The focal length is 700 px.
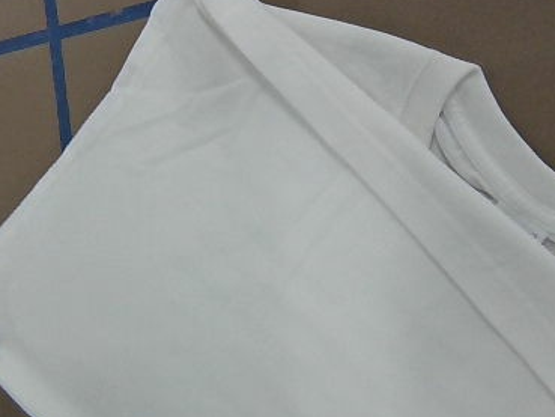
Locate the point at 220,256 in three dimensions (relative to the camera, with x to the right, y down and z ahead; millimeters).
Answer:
(-35, 29, 424)

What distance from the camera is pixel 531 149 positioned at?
36.6cm

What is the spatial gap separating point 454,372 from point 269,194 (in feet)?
0.47

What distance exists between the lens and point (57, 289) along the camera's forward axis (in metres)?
0.46

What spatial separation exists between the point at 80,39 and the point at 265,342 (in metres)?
0.24

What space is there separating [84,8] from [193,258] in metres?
0.19

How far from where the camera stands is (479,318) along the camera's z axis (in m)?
0.38

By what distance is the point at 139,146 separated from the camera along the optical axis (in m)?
0.44

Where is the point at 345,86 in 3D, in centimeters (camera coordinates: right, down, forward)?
(3.9, -6.9, 39.3)

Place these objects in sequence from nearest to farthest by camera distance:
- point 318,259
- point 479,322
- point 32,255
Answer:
point 479,322 < point 318,259 < point 32,255

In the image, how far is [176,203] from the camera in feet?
1.42

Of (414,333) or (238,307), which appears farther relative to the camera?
(238,307)

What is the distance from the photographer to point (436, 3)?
0.38m

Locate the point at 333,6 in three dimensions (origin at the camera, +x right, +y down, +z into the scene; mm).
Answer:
(33, -118, 402)

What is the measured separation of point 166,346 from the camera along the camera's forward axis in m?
0.44

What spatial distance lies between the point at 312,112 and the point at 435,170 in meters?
0.08

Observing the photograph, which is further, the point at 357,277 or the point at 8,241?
the point at 8,241

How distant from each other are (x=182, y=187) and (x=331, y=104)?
107mm

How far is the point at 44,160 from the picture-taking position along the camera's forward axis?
0.48 m

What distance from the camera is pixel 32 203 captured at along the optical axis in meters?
0.47

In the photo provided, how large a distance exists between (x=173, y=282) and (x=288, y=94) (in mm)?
137

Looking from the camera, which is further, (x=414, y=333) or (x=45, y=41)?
(x=45, y=41)

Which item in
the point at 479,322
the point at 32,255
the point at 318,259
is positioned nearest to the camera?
the point at 479,322
